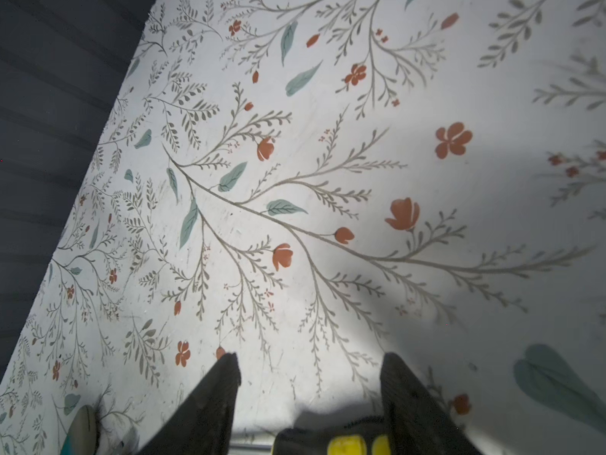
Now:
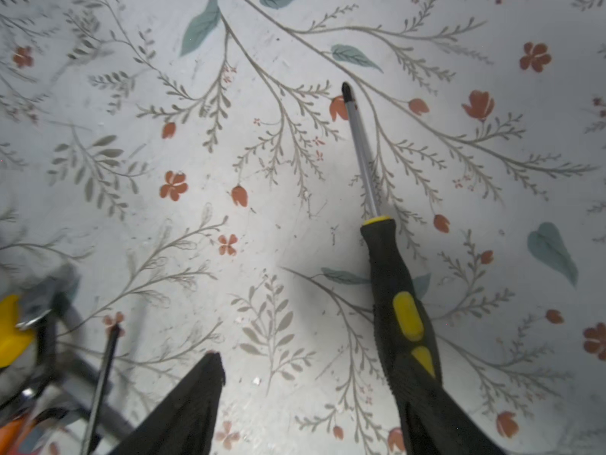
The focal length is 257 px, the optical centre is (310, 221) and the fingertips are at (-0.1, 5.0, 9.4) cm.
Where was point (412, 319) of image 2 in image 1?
out of view
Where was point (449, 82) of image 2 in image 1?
[367, 201]
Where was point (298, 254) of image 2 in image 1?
[268, 410]
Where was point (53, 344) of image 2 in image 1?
out of view
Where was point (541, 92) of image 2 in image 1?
[470, 177]
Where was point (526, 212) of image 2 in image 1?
[499, 333]
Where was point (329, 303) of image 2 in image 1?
out of view
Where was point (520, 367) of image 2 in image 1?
out of view
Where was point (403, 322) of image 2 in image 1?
out of view
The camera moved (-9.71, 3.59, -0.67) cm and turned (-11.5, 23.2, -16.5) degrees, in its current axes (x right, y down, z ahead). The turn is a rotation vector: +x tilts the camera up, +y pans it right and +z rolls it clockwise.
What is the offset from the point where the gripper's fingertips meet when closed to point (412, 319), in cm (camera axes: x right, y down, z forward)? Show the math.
In image 1: out of view, so can't triangulate
Estimated depth ≈ 11.0 cm
Right of the camera ≈ 4.4 cm
Down from the camera ≈ 3.9 cm
Offset = (right, down, depth) - fingertips = (4.4, 3.9, 11.0) - (-0.1, 5.0, 9.4) = (4.5, -1.1, 1.6) cm
Between the fingers? no
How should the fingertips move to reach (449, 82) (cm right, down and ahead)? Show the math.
In image 1: (367, 201)
Lens distortion: small
With the camera's turn undone = (367, 201) rotated by (11.5, -23.2, 16.5) degrees = (274, 151)
Shift in x = 274 - 449 = -175 px
Pixels from centre = 274 - 310 = -36 px
Depth = (focal length × move right - pixels from centre × move ahead) / shift = (257 × (-9.71) - (-36) × (-0.67)) / (-175) = (-2495.47 - 24.12) / (-175) = -2519.59 / (-175) = 14.4 cm
Right of the camera ≈ 7.9 cm
Down from the camera ≈ -7.4 cm
Offset = (right, down, depth) - fingertips = (7.9, -7.4, 14.4) - (-0.1, 5.0, 9.4) = (8.0, -12.4, 5.0) cm
Between the fingers? no
